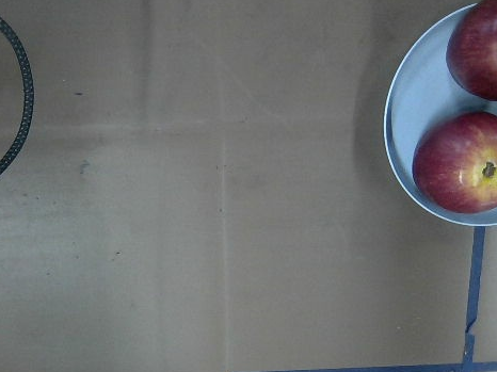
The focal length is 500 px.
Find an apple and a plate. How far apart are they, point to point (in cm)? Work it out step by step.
Apple: at (470, 161), depth ≈ 36.4 cm
Plate: at (426, 96), depth ≈ 41.7 cm
Gap in the image plane ≈ 6.2 cm
Depth gap = 41.7 - 36.4 = 5.3 cm
Straight-line distance = sqrt(gap in the image plane^2 + depth gap^2) = sqrt(6.2^2 + 5.3^2) = 8.2 cm
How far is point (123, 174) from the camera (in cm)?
43.2
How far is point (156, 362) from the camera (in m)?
0.471
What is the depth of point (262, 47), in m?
0.411
